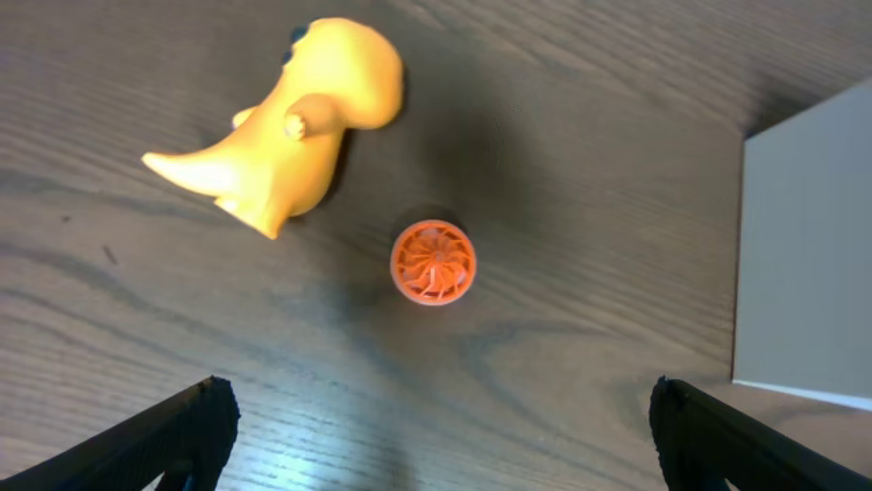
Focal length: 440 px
tool tip to the orange disc (cm) = 17.1
the yellow dinosaur toy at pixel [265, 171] vertical alignment error from the tool axis, hand camera (cm; positive means up) = 0.8
the yellow dinosaur toy approach depth from the fingertips (cm) = 14.7
lateral correction for the yellow dinosaur toy (cm; use signs: + is right) = -8.9
